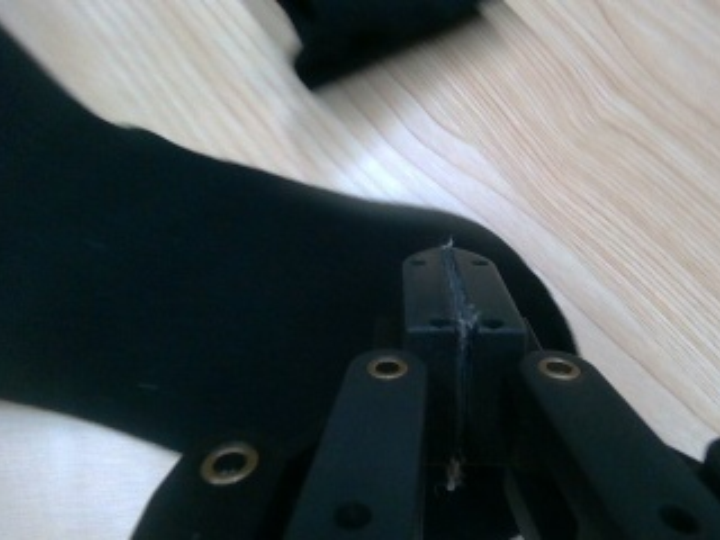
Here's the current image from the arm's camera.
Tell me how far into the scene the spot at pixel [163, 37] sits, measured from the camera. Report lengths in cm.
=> 17.5
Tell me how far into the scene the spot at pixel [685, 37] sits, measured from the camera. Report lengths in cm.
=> 18.6
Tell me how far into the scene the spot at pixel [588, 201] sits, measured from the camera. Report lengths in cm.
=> 15.1
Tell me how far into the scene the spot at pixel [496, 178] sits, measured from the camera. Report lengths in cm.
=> 15.3
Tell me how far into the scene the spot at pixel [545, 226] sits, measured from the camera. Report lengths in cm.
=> 14.6
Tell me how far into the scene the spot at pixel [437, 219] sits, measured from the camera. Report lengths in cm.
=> 14.4
